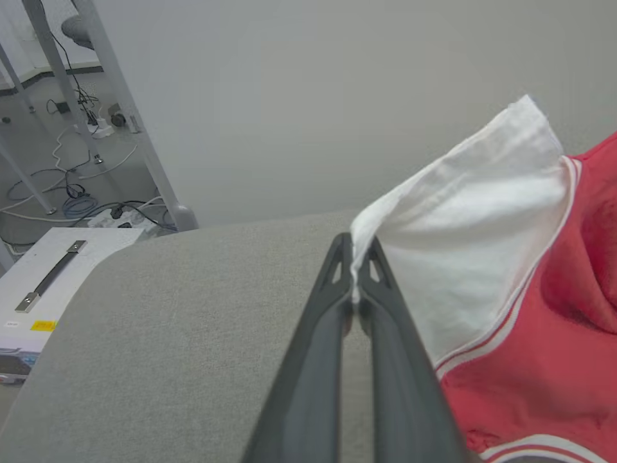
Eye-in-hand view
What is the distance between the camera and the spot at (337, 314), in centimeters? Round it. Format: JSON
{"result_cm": 7}

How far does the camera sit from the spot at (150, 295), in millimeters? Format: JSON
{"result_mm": 416}

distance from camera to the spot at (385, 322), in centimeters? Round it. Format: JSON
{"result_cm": 7}

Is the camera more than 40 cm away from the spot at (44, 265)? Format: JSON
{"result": true}

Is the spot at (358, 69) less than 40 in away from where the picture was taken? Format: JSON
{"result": true}

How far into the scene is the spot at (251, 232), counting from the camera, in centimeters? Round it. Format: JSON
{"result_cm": 49}

